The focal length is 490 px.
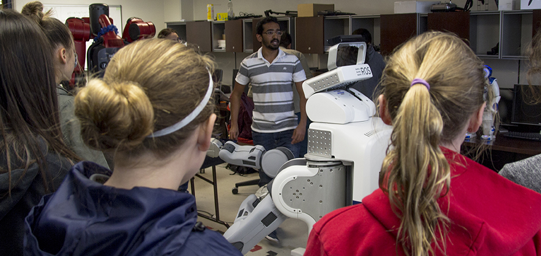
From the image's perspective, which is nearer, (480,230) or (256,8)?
(480,230)

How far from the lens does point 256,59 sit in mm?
3685

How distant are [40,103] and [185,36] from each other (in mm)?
6011

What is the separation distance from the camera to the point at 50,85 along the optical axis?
1164 mm

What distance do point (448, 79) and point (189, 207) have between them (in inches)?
17.9

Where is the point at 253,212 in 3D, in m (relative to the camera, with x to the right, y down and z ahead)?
(-0.06, 0.34, 1.95)

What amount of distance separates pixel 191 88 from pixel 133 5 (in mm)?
7030

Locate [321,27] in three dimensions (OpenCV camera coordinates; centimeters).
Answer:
(52, -103, 505)

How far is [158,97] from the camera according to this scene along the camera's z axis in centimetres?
74

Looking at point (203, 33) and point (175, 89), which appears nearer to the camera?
point (175, 89)

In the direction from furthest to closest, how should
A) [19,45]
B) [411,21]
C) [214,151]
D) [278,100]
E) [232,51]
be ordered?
[232,51], [411,21], [278,100], [214,151], [19,45]

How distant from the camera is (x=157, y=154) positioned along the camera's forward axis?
772 mm

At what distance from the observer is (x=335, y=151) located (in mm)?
1687

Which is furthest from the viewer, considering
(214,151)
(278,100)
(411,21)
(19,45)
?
(411,21)

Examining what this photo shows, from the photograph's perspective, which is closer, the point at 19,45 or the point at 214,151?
the point at 19,45

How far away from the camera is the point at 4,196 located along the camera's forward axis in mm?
1026

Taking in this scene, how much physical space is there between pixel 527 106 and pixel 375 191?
10.8ft

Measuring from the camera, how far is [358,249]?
0.79 m

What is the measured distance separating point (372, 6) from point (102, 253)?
488 cm

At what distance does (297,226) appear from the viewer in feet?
12.0

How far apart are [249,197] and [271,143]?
4.85ft

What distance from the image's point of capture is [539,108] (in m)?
3.57

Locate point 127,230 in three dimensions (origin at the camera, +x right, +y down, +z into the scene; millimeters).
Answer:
(-200, 144, 692)
